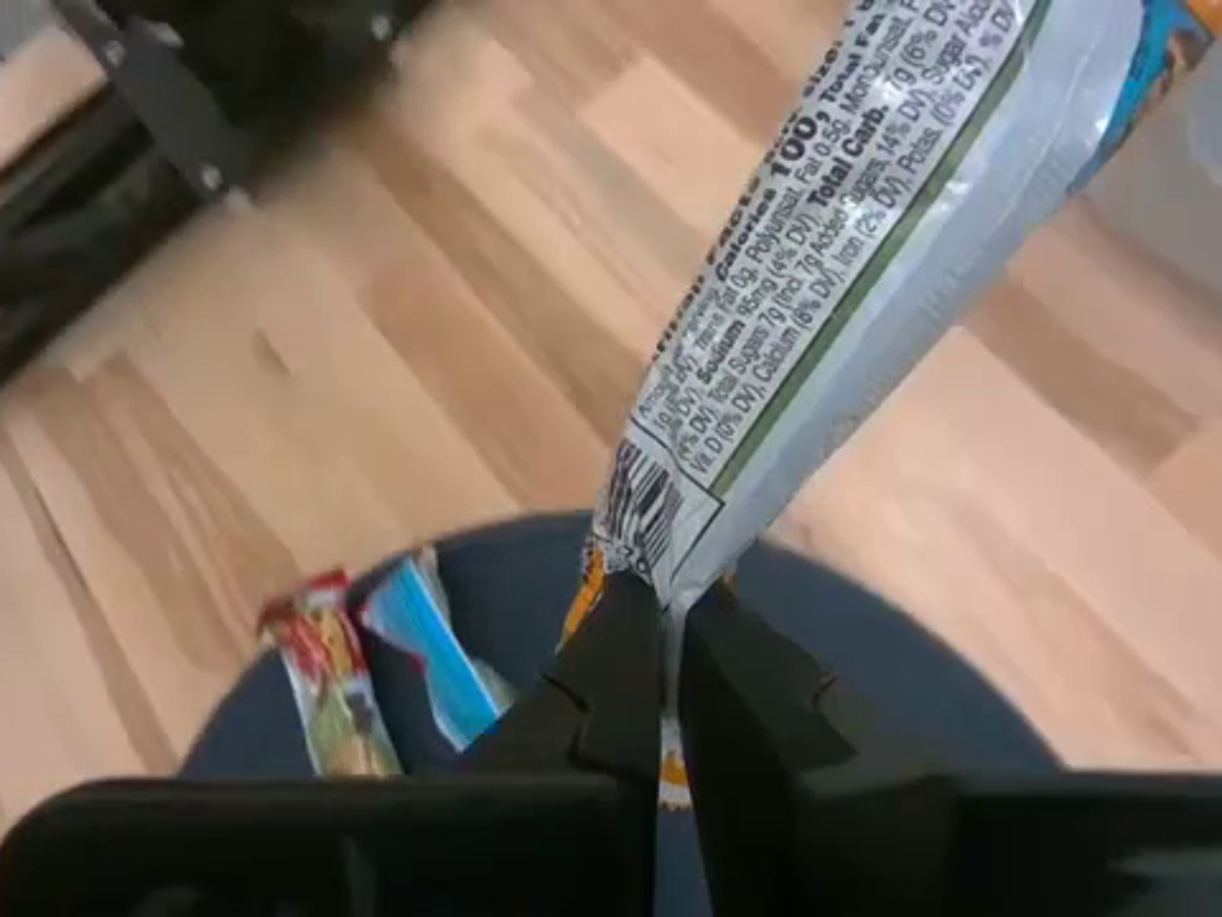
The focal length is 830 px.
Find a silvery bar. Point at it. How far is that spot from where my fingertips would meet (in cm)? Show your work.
Where the fingertips would meet: pixel (658, 607), depth ≈ 10.9 cm
Silvery bar: pixel (856, 243), depth ≈ 8.9 cm
Forward = object depth - fingertip depth = 8.9 - 10.9 = -2.0 cm
Right of the fingertips ≈ 2.0 cm
Down from the fingertips ≈ -4.3 cm
Distance = √(forward² + right² + down²) = √((-2.0)² + 2.0² + (-4.3)²) = 5.1 cm
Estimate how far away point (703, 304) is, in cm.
10.0
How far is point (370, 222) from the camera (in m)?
0.389
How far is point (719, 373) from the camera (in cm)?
9.8
